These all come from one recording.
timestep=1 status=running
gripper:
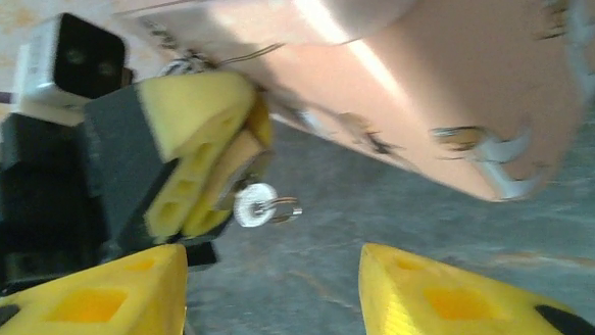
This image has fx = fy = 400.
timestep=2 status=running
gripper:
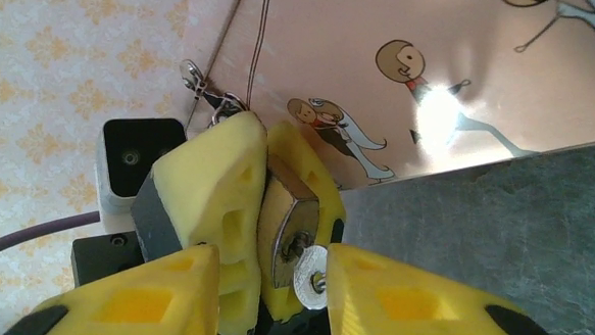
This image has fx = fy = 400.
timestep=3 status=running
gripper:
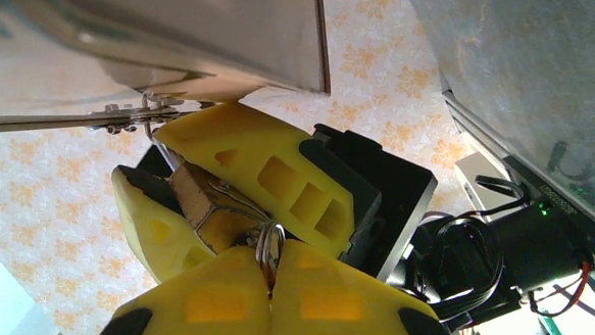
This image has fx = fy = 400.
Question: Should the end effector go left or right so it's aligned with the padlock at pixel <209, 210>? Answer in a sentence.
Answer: Horizontally, the padlock at pixel <209, 210> is offset from the gripper to the left.

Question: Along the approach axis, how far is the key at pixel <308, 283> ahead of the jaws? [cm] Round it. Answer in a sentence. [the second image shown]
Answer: The axial distance from the jaws to the key at pixel <308, 283> is 1 centimetre.

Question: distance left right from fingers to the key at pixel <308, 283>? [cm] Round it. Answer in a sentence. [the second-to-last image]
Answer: Centering the tool tip on the key at pixel <308, 283> calls for a sideways translation of 1 centimetre right.

